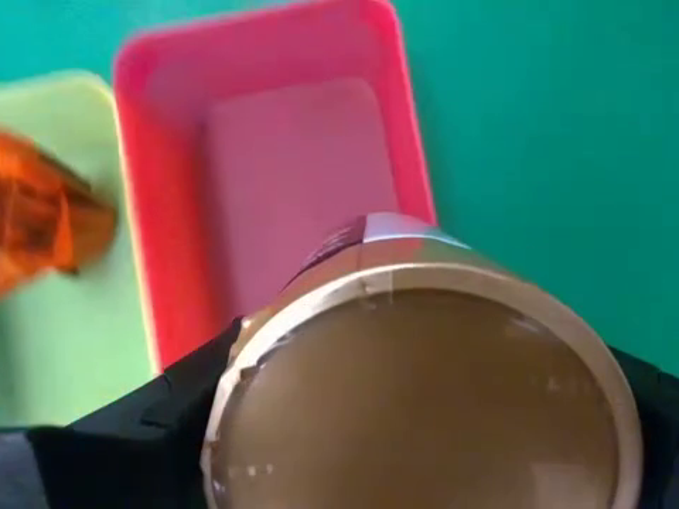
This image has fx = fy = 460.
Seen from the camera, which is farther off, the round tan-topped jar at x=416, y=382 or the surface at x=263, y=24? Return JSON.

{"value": "surface at x=263, y=24"}

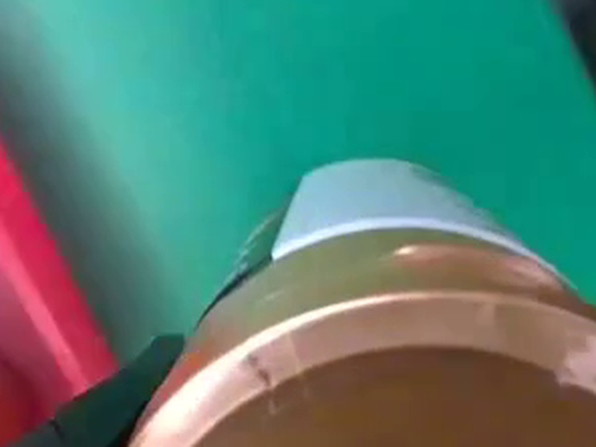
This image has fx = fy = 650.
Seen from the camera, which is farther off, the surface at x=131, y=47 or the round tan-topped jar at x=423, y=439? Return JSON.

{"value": "surface at x=131, y=47"}

